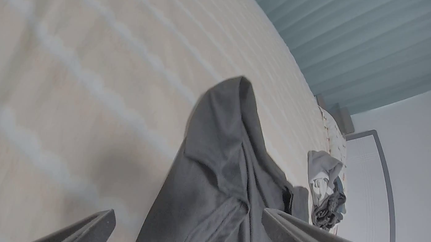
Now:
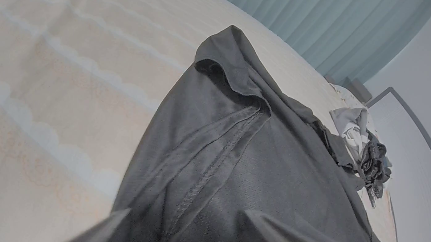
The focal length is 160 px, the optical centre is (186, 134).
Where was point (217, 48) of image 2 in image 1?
[218, 118]
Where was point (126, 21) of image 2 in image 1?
[110, 53]
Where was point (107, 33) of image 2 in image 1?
[79, 89]
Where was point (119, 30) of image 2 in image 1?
[97, 80]
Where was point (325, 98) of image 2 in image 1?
[309, 134]
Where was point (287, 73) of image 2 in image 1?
[282, 113]
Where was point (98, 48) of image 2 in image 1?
[66, 130]
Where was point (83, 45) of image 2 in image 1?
[45, 127]
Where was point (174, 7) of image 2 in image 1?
[185, 12]
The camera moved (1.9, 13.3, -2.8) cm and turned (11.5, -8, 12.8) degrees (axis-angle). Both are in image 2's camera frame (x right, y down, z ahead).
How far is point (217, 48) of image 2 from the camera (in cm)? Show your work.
Match in image 1: (218, 118)
Lens distortion: too large to triangulate
Depth ≈ 21.4 cm
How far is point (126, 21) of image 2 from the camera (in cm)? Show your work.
Match in image 1: (110, 53)
Lens distortion: too large to triangulate
Depth ≈ 19.8 cm
